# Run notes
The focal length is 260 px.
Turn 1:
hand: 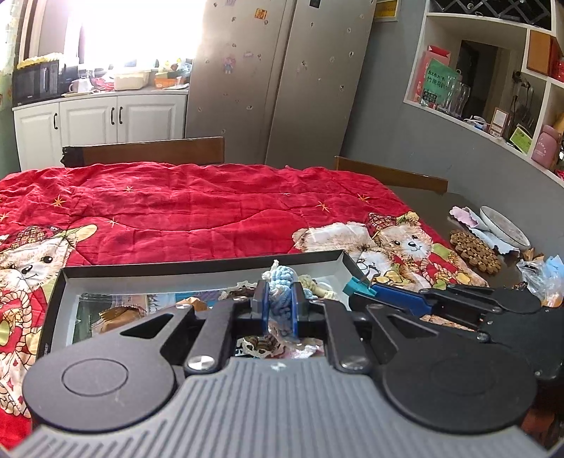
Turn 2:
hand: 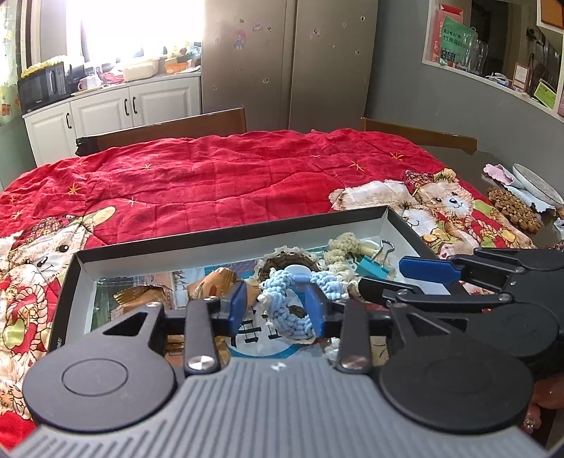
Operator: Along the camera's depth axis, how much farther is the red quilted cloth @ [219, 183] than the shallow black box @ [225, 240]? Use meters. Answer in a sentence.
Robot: The gap is 0.125 m.
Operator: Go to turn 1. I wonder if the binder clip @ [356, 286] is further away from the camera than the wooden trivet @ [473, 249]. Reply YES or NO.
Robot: NO
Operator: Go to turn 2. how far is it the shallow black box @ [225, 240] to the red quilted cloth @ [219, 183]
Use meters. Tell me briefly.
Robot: Looks like 0.147 m.
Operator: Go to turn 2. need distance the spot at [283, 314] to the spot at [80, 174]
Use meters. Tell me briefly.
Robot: Around 0.420 m.
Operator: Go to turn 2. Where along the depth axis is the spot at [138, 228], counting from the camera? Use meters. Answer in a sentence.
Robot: It's 0.269 m away.
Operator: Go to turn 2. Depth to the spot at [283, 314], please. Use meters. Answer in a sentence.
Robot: The spot at [283, 314] sits about 0.166 m away.
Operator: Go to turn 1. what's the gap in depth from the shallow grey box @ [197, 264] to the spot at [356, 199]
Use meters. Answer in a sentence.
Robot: The spot at [356, 199] is farther by 0.266 m.
